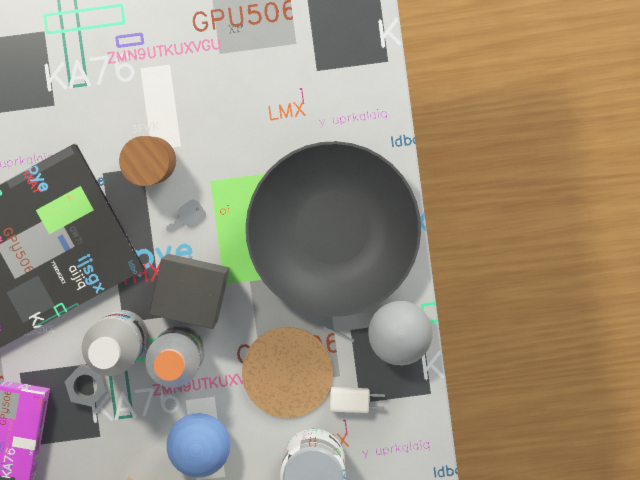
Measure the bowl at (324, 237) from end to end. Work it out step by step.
Physical span ≈ 18.1 cm
Edges: (271, 290), (395, 167)
Span in pixels = √((395 - 271)² + (290 - 167)²) = 175 px
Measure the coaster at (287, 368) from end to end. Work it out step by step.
Physical span ≈ 9.5 cm
Edges: (287, 327), (287, 417)
Span in pixels = 417 - 327 = 90 px
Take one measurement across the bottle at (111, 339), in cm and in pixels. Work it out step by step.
Physical span ≈ 5.4 cm
Edges: (95, 323), (134, 361)
Span in pixels = √((134 - 95)² + (361 - 323)²) = 54 px
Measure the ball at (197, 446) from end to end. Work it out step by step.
Physical span ≈ 6.5 cm
Edges: (176, 468), (220, 423)
Span in pixels = √((220 - 176)² + (468 - 423)²) = 63 px
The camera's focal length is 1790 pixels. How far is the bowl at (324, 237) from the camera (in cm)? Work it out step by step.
Distance from the camera = focal length × physical span / span in pixels = 1790 × 18.1 / 175 = 185.1 cm
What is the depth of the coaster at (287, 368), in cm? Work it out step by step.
Distance from the camera = focal length × physical span / span in pixels = 1790 × 9.5 / 90 = 188.9 cm
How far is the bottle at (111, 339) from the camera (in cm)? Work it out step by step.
Distance from the camera = focal length × physical span / span in pixels = 1790 × 5.4 / 54 = 179.0 cm
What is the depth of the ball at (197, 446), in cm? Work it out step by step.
Distance from the camera = focal length × physical span / span in pixels = 1790 × 6.5 / 63 = 184.7 cm
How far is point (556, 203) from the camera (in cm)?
253.3
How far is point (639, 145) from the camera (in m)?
2.529
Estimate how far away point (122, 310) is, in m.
1.888
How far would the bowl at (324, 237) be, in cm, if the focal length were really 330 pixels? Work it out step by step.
Distance from the camera = focal length × physical span / span in pixels = 330 × 18.1 / 175 = 34.1 cm
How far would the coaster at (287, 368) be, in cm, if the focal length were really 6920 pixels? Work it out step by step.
Distance from the camera = focal length × physical span / span in pixels = 6920 × 9.5 / 90 = 730.4 cm
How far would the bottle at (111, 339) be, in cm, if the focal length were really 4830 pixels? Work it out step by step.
Distance from the camera = focal length × physical span / span in pixels = 4830 × 5.4 / 54 = 483.0 cm
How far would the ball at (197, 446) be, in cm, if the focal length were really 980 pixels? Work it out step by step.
Distance from the camera = focal length × physical span / span in pixels = 980 × 6.5 / 63 = 101.1 cm
